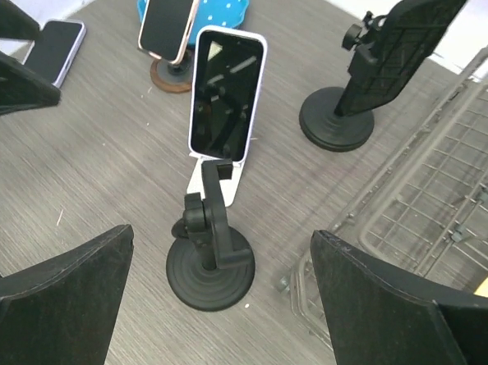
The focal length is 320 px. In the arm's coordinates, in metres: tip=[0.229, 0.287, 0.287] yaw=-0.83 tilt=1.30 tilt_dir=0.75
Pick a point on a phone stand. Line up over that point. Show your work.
Phone stand: at (217, 275)
Going straight down, the gripper lands at: (224, 265)
Error right in the picture ≈ -0.015 m
Error up in the picture ≈ 0.029 m (as if seen from straight overhead; perspective puts the point's pixel below the landing spot)
Picture right, in the arm's axes = (cos(yaw), sin(yaw)) = (cos(-0.83), sin(-0.83)) = (0.675, -0.738)
Picture up, in the arm's axes = (-sin(yaw), cos(yaw)) = (0.738, 0.675)
Move = error right · picture right + error up · picture up = -0.015 · (0.675, -0.738) + 0.029 · (0.738, 0.675) = (0.011, 0.031) m
New position = tip + move = (0.229, 0.287) + (0.011, 0.031) = (0.240, 0.318) m
Distance to move = √(0.011² + 0.031²) = 0.033 m
Lined up before moving (within 0.02 m)? 0.033 ≥ 0.02, so no
